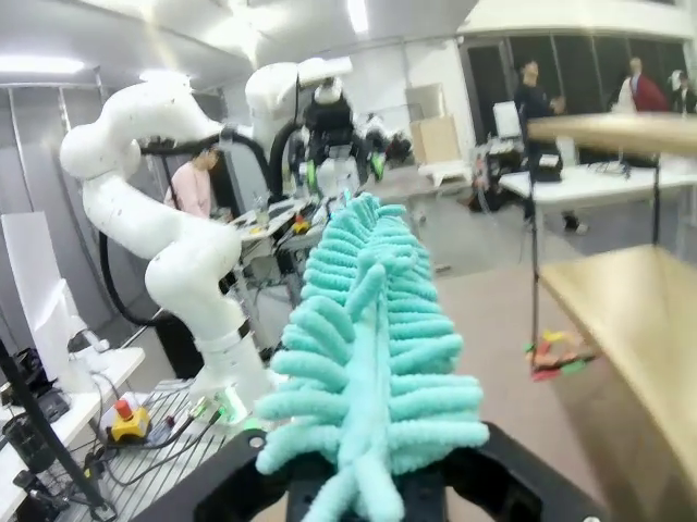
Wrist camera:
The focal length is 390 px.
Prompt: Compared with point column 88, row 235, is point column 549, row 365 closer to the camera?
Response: Yep.

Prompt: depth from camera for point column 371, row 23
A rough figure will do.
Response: 4.66m.

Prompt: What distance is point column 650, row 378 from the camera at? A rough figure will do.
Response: 0.24m.

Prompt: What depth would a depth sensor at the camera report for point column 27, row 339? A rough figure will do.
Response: 2.21m.

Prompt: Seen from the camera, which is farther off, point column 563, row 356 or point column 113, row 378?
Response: Point column 113, row 378.

